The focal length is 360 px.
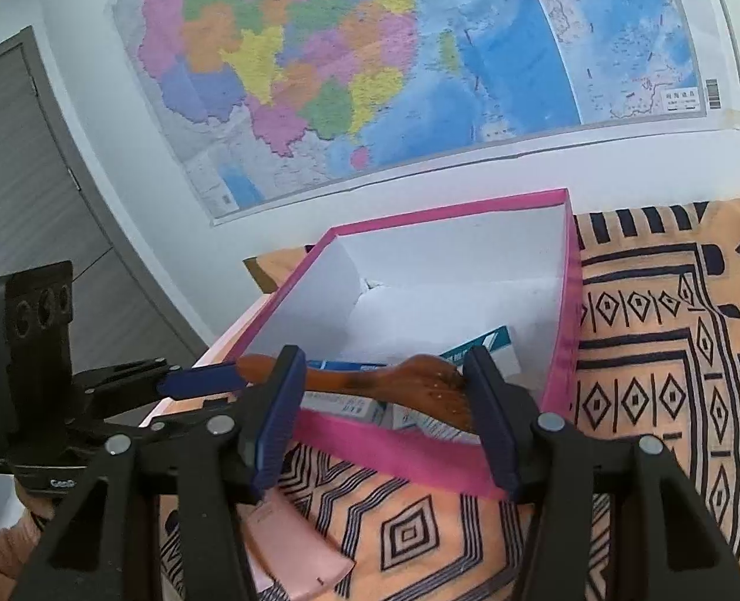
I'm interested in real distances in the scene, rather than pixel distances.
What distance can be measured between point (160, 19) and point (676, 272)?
85.1 centimetres

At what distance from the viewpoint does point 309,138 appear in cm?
46.0

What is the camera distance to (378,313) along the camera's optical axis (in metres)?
0.451

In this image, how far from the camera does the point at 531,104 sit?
27.9 centimetres

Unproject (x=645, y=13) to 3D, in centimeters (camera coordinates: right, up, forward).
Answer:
(22.4, 22.5, 15.5)

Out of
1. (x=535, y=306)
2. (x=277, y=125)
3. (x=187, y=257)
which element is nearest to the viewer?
(x=535, y=306)

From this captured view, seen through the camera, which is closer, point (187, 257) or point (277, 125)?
point (277, 125)

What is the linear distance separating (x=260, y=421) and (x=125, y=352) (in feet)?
4.985

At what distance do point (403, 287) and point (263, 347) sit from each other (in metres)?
0.194

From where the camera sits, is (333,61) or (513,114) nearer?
(513,114)

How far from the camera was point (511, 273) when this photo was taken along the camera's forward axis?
371 mm

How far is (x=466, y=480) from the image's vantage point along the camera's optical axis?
0.677 ft

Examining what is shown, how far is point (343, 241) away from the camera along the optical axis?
45.8cm

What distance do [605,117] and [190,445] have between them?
0.364 metres

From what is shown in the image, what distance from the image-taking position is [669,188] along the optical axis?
0.247 m

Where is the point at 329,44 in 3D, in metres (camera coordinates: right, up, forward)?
(-0.049, 0.292, 0.339)

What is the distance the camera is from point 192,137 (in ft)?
2.004

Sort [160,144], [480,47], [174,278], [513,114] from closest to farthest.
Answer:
[480,47], [513,114], [160,144], [174,278]

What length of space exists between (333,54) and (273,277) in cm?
43.0

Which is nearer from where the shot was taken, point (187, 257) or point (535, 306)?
point (535, 306)

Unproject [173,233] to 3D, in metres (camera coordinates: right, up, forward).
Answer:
(-0.621, 0.196, 1.006)

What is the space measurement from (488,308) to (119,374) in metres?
0.339

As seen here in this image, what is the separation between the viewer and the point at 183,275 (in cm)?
121.6
